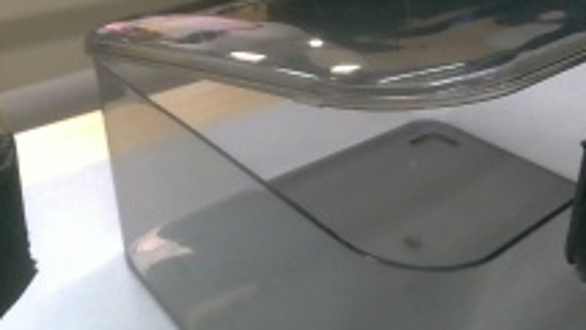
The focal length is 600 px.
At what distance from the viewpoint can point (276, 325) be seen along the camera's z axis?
0.171 m

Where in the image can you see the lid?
(422, 48)

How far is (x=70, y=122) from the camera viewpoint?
1.359ft

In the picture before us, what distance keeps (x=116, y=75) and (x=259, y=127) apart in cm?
12.2

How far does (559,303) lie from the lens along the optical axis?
0.572 feet

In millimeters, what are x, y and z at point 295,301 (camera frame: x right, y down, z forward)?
(0, 35, 158)

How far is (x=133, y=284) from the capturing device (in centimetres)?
25.4

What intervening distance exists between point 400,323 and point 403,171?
0.209 meters

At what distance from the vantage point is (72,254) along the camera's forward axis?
26.8 cm

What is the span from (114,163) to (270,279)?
0.321 ft

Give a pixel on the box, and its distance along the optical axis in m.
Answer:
[315,325], 0.154 m

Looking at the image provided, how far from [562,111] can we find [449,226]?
9.5cm

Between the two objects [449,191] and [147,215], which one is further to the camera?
[449,191]

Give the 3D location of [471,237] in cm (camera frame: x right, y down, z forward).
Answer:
(8.3, 3.4, 29.4)

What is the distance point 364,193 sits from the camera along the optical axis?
32.1 cm

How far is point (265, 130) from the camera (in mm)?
318

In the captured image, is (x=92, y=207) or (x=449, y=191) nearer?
(x=92, y=207)

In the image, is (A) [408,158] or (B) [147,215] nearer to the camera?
(B) [147,215]

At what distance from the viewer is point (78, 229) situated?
0.928 feet
